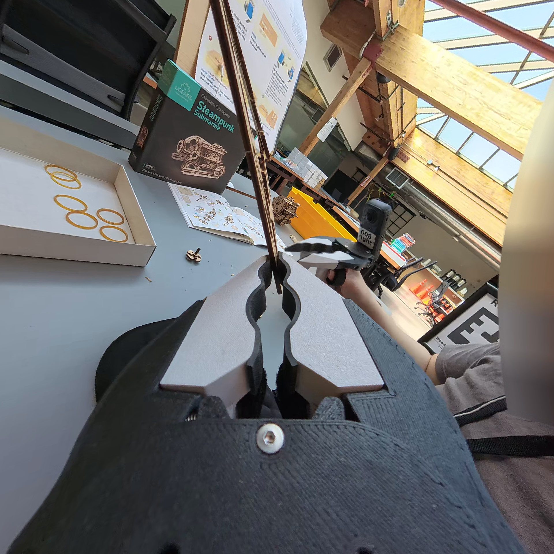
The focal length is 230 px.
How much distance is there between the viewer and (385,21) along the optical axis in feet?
12.10

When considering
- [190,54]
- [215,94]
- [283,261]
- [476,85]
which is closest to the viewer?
[283,261]

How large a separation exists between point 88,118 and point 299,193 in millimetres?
620

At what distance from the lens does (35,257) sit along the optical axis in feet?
0.64

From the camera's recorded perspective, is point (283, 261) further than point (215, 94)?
No

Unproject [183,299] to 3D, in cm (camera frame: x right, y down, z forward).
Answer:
(-10.8, 2.6, 26.7)

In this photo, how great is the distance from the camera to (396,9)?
364.5 cm

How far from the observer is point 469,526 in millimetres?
39

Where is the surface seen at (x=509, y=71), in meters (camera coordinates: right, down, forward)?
(4.688, -4.146, 4.694)

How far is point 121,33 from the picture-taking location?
2.993 feet

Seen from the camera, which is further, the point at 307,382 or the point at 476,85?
the point at 476,85

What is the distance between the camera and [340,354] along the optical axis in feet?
0.24

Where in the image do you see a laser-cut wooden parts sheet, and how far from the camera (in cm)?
[245,120], 8.8 cm

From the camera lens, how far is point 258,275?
0.365ft

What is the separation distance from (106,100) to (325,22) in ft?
17.95

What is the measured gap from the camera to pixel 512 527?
0.613 ft

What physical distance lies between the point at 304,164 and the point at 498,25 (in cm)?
331.5

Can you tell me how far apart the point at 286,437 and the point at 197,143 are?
0.49 m
